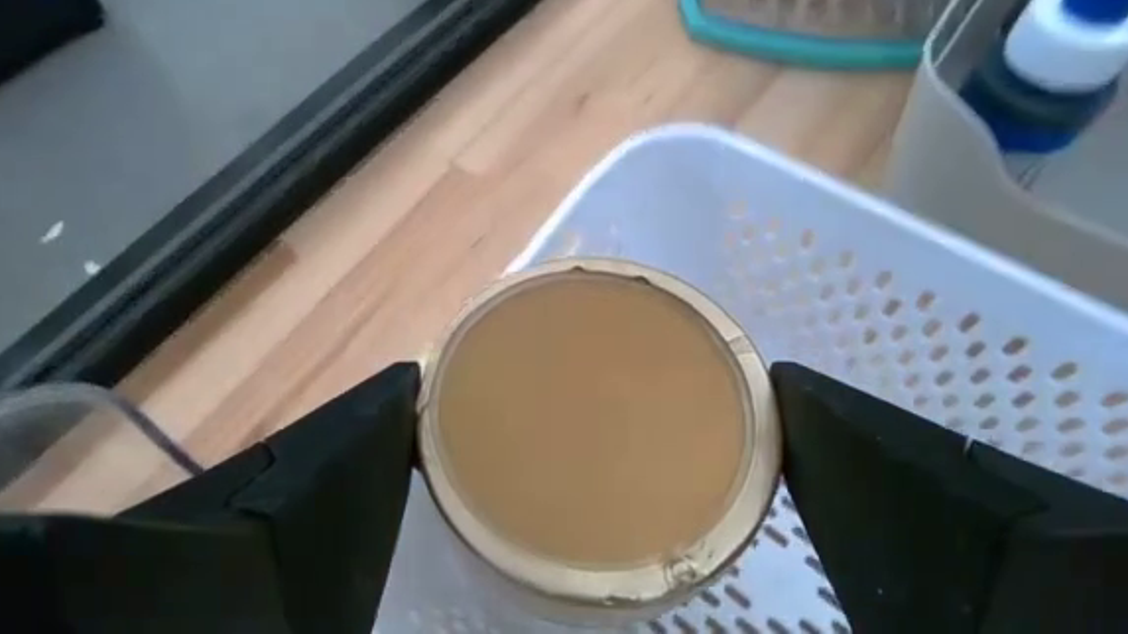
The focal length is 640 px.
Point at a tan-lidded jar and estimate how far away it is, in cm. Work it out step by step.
Pixel: (599, 428)
Opposite edges: (420, 442), (780, 442)
Size in pixels = 780 - 420 = 360 px
True size: about 5.5 cm
Depth = focal length * true size / size in pixels = 640 * 5.5 / 360 = 9.8 cm
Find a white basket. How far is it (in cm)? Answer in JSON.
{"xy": [865, 296], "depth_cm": 17.3}
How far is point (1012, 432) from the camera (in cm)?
17.2
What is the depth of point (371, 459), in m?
0.083
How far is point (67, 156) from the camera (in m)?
1.595
